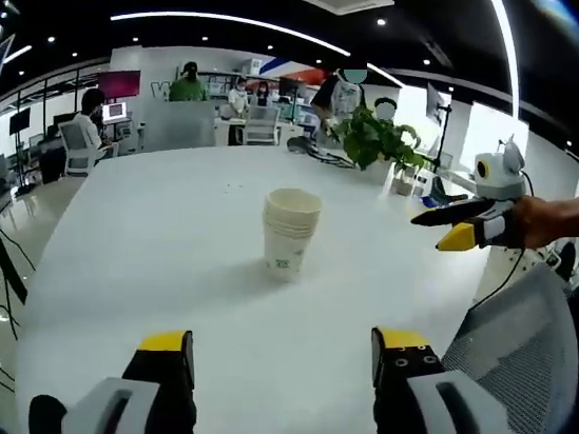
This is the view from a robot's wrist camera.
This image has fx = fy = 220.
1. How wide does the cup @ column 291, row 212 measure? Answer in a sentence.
That'd be about 58 mm.
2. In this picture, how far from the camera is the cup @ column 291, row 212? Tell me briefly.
Roughly 250 mm.
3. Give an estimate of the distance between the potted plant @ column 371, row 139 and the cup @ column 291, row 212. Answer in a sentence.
It's about 648 mm.
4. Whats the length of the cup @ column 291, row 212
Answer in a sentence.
My estimate is 127 mm.
